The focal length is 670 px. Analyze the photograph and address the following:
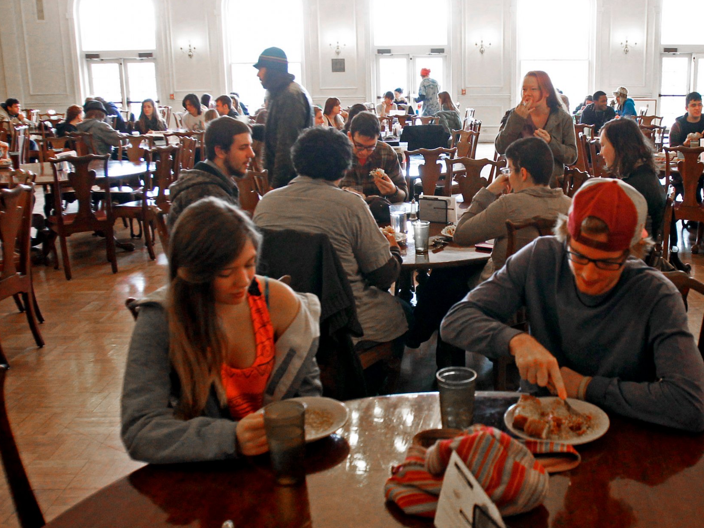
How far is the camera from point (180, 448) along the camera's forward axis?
1243 millimetres

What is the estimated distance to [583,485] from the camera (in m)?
1.11

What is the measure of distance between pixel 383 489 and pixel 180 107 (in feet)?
45.7

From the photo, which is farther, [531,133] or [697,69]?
[697,69]

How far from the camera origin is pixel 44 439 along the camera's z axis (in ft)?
9.57

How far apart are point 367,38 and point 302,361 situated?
1306 cm

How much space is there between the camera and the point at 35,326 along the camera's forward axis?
13.2 feet

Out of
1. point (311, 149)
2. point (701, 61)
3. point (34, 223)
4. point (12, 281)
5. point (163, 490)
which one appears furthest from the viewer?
point (701, 61)

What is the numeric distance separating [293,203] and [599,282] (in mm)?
1347

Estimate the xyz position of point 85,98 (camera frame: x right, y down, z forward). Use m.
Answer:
(-5.51, -3.45, 14.30)

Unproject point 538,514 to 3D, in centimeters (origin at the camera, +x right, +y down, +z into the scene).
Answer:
(29, 39, 104)

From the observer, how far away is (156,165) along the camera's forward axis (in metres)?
7.26

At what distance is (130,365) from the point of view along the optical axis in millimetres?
1363

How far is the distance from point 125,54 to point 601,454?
14.7 meters

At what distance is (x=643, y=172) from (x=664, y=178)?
115 inches

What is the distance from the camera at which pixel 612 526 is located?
1007 mm

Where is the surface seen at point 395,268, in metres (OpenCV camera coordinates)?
(0.17, 0.01, 2.58)

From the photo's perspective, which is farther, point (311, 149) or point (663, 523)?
point (311, 149)

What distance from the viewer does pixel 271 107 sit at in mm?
4084

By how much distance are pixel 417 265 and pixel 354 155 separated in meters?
1.30

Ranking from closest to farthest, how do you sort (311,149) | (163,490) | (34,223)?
1. (163,490)
2. (311,149)
3. (34,223)

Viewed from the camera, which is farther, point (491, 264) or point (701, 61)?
point (701, 61)

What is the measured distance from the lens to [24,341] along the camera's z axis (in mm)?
4160
